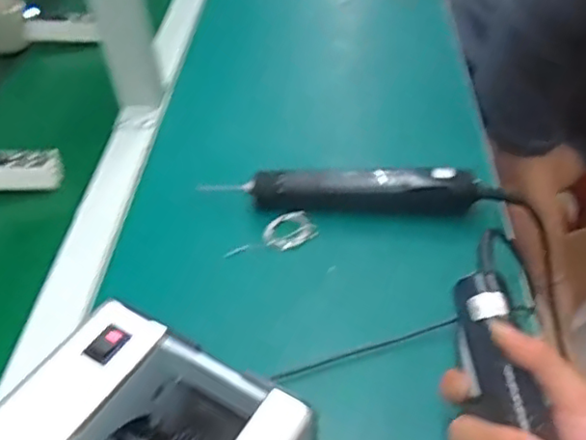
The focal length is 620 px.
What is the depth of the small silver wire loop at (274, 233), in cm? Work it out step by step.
Edges: (224, 255), (317, 232)
Actual span across the view ≈ 8.3 cm
Span in pixels = √((317 − 224)² + (255 − 232)²) = 96 px
Depth = focal length × actual span / span in pixels = 620 × 8.3 / 96 = 53.6 cm
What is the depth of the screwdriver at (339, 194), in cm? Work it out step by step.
Edges: (199, 189), (480, 189)
Actual span across the view ≈ 25.2 cm
Span in pixels = 480 − 199 = 281 px
Depth = focal length × actual span / span in pixels = 620 × 25.2 / 281 = 55.6 cm
